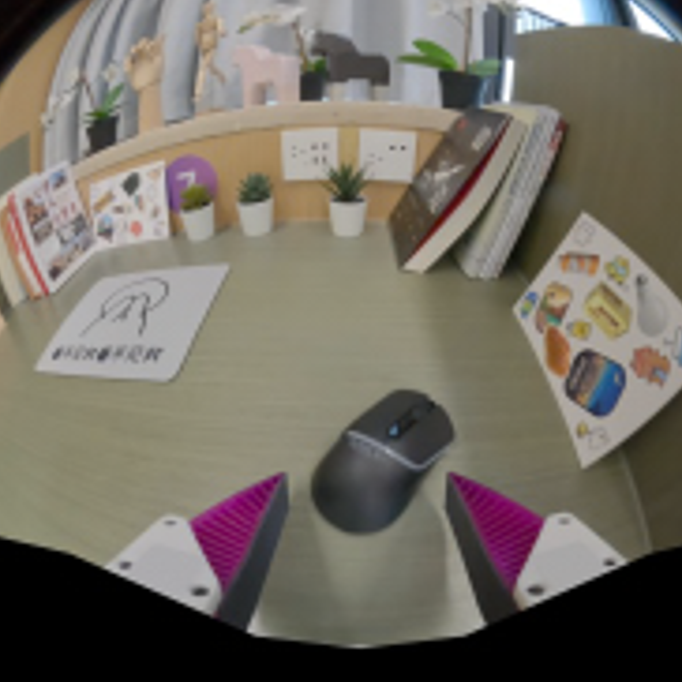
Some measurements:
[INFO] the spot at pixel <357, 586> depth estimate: 14.9 cm
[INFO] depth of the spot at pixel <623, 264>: 19.5 cm
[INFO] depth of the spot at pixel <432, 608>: 13.4 cm
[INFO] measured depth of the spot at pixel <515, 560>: 7.1 cm
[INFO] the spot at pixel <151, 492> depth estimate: 18.8 cm
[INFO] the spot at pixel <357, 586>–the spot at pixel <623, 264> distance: 31.7 cm
